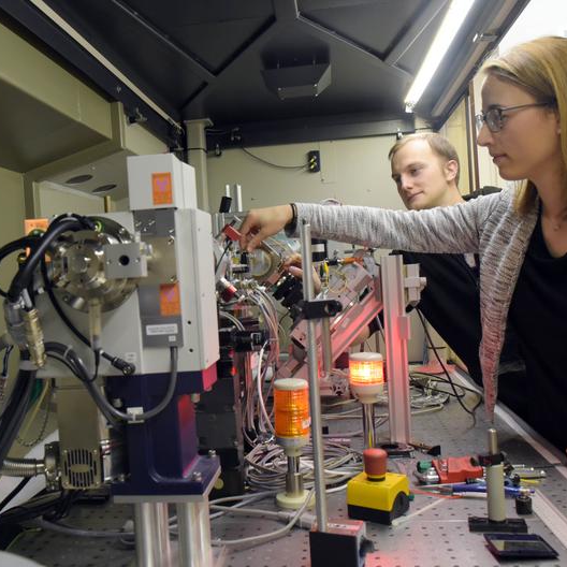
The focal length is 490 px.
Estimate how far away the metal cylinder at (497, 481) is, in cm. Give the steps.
Edge pixels: (493, 428), (497, 522)
Physical span ≈ 16.8 cm
Span in pixels = √((497 - 493)² + (522 - 428)²) = 94 px
Depth = focal length × physical span / span in pixels = 490 × 16.8 / 94 = 87.6 cm
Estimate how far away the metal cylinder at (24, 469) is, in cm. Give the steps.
Edge pixels: (1, 467), (44, 467)
Physical span ≈ 7.3 cm
Span in pixels = 44 - 1 = 43 px
Depth = focal length × physical span / span in pixels = 490 × 7.3 / 43 = 83.2 cm
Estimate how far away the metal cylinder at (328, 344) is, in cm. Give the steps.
Edge pixels: (325, 318), (328, 376)
Physical span ≈ 11.0 cm
Span in pixels = √((328 - 325)² + (376 - 318)²) = 58 px
Depth = focal length × physical span / span in pixels = 490 × 11.0 / 58 = 92.9 cm
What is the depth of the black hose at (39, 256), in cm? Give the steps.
Edge pixels: (86, 217), (6, 298)
Physical span ≈ 14.7 cm
Span in pixels = √((86 - 6)² + (298 - 217)²) = 114 px
Depth = focal length × physical span / span in pixels = 490 × 14.7 / 114 = 63.2 cm
